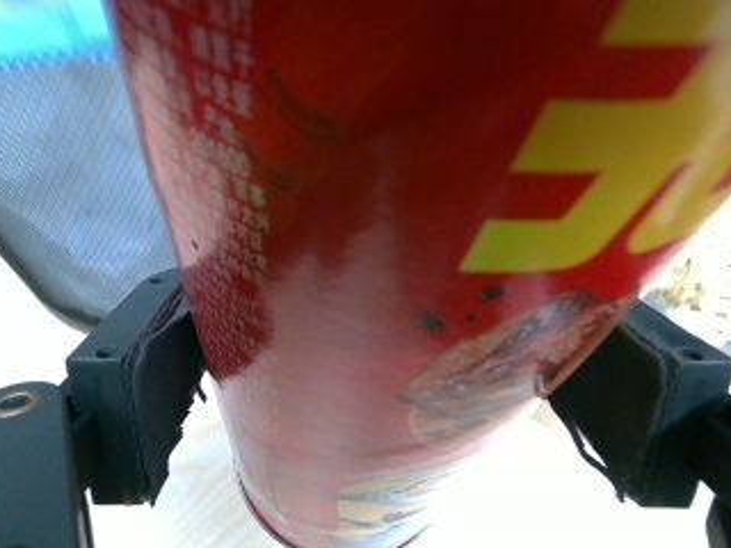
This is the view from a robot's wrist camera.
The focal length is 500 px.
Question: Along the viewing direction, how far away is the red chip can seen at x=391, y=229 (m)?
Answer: 0.04

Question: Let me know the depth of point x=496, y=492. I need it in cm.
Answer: 27

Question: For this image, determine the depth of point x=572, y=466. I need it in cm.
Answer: 28

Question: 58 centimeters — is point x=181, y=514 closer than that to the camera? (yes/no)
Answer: yes

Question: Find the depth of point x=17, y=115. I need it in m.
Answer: 0.17

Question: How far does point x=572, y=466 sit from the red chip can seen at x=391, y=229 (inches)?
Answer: 11

